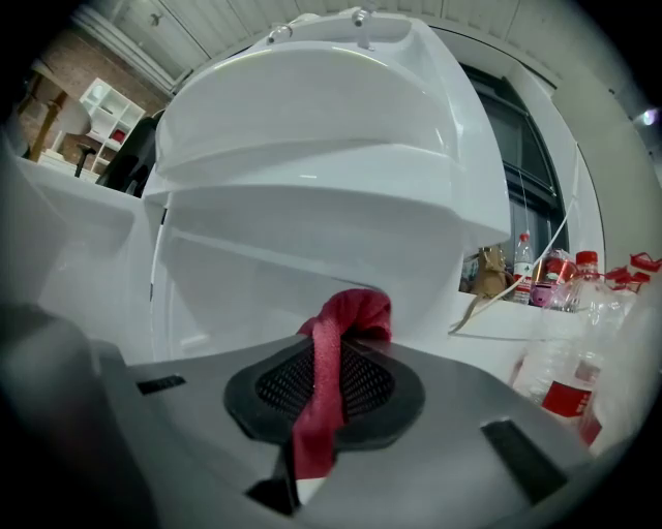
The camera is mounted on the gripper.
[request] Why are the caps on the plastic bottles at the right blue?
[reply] The caps I can see on those bottles are red, not blue.
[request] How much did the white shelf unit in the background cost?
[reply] I can't tell that from a photo.
[request] Order point [279, 387] and the red cloth at pixel [347, 316] by distance to the camera: which is closest?
[reply] Point [279, 387].
[request] Estimate how far point [334, 330] lies from point [453, 327] in the physical scene. Give it in centimeters.
[reply] 34.4 cm.
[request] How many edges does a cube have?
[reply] A cube has twelve edges.
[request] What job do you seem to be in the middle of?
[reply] I seem to be handling a piece of red fabric next to a white, glossy fixture that looks like a sink or tub.
[request] Let me know the depth of point [364, 343]. Give it in centimeters.
[reply] 8.7 cm.
[request] How far into the scene is point [334, 330], counting from the camera, in centimeters?
[reply] 9.6 cm.
